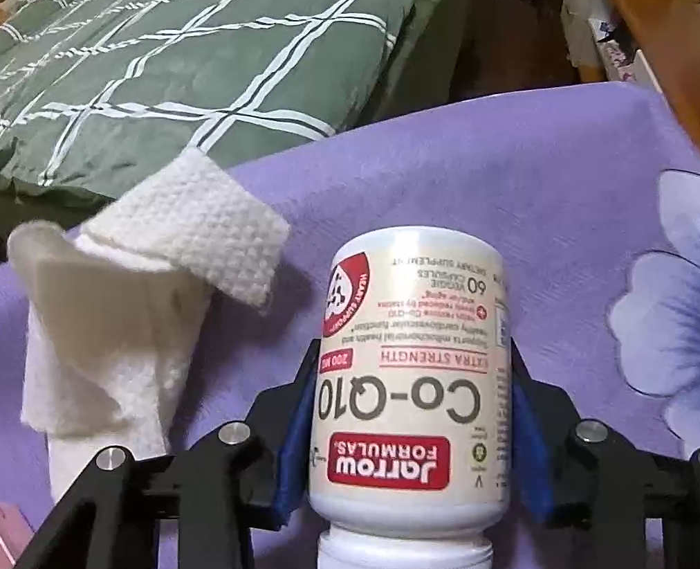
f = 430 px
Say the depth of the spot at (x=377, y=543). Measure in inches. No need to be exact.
3 inches
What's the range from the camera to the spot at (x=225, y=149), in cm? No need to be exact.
45 centimeters
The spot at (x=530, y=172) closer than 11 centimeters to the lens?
no
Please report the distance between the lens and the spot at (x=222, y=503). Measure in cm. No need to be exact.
6 centimeters
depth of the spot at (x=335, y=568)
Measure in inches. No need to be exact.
3 inches
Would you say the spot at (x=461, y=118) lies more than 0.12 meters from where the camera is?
yes
